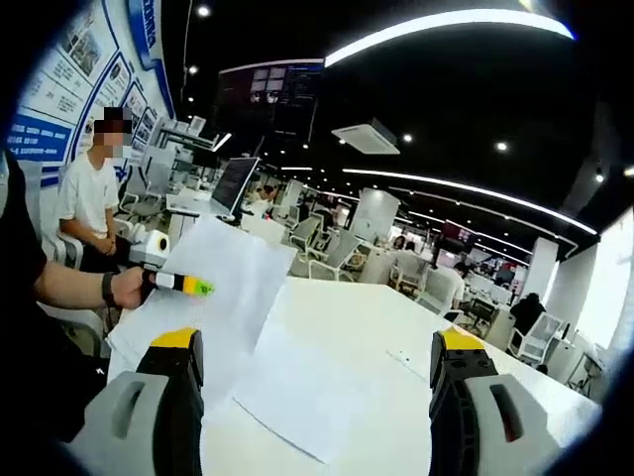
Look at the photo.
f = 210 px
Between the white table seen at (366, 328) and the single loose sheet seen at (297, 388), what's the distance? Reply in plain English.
Going straight from the white table seen at (366, 328) to the single loose sheet seen at (297, 388) covers 13.3 in.

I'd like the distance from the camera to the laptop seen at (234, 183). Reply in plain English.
The estimated depth of the laptop seen at (234, 183) from the camera is 31.0 in.

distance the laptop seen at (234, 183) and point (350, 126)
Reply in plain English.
Measured in 3D, the distance from the laptop seen at (234, 183) to point (350, 126) is 113.3 in.

